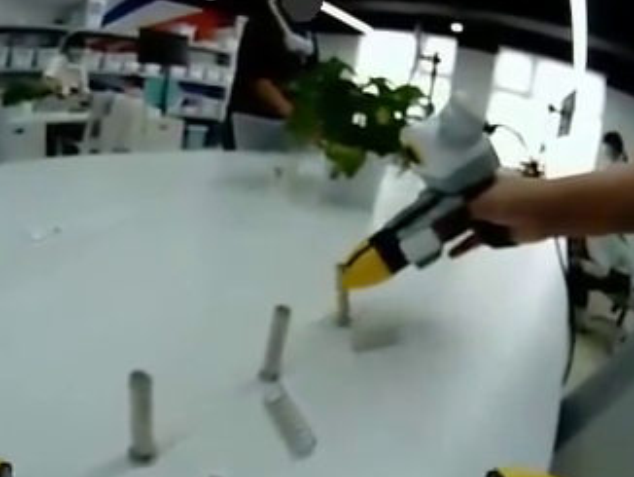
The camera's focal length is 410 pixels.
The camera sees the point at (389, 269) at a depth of 0.35 metres.
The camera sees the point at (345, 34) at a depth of 5.46 metres.
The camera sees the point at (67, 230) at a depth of 0.48 metres.
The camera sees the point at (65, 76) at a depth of 3.09 metres.
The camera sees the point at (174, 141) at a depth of 3.22 metres.
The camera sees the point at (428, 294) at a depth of 0.51 metres.
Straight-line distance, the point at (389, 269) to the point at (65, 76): 3.92 metres.
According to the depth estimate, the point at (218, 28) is 5.10 metres from the camera.
